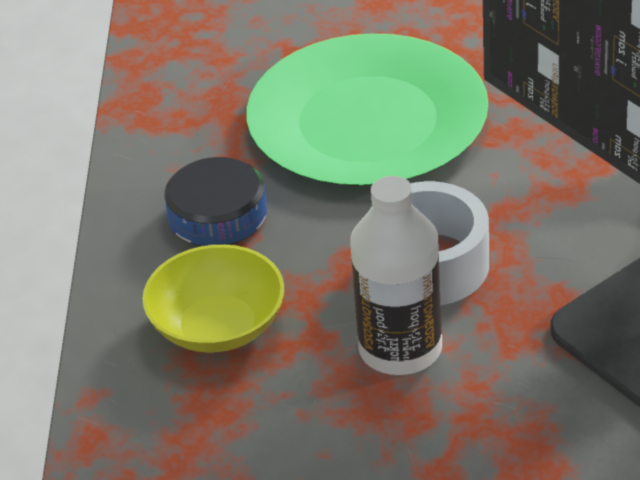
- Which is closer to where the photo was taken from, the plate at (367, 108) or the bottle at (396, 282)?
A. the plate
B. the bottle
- B.
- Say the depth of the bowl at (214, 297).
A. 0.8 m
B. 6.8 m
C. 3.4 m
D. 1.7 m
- D.
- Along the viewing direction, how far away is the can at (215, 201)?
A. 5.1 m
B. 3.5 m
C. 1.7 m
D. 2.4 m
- C.
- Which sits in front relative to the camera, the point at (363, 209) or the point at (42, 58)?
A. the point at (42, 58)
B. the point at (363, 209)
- B.
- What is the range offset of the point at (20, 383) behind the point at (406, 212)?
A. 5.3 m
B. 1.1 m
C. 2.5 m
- B.
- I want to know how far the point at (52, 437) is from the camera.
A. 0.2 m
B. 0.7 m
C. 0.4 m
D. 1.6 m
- D.
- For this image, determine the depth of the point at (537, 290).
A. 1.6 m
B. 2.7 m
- A.
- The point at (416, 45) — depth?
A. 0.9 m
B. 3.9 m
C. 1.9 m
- C.
